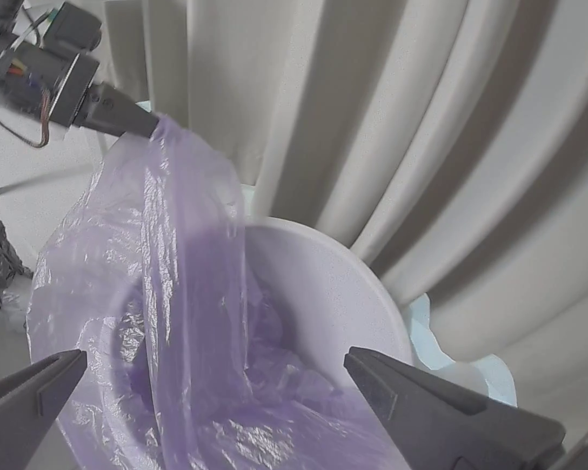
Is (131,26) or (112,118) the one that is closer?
(112,118)

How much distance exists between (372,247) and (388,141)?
0.146m

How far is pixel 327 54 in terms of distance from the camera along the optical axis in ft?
0.925

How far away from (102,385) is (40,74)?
212mm

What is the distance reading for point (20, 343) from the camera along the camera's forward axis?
283 millimetres

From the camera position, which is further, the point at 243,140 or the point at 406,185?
the point at 243,140

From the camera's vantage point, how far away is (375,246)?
0.386 meters

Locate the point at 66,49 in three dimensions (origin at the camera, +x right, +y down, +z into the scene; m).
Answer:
(-0.147, -0.129, 0.122)

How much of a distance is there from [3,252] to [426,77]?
55.0 cm

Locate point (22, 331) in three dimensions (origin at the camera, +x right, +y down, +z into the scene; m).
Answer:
(-0.412, 0.168, 0.292)

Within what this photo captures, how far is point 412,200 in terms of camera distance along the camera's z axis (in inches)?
12.69

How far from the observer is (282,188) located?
0.428 meters

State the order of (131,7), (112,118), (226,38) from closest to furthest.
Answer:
1. (112,118)
2. (226,38)
3. (131,7)

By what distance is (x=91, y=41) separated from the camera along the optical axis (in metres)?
0.139

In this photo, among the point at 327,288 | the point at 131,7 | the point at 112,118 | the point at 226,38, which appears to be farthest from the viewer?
the point at 131,7

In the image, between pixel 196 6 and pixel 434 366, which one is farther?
pixel 434 366

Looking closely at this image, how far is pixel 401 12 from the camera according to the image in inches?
9.42

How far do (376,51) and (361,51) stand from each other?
2.1 centimetres

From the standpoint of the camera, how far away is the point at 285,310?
1.109ft

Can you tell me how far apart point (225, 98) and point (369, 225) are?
0.317 meters

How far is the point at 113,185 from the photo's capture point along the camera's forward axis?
166 millimetres

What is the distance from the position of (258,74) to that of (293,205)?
8.87 inches

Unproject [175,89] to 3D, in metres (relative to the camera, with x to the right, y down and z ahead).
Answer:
(-0.258, -0.339, 0.549)
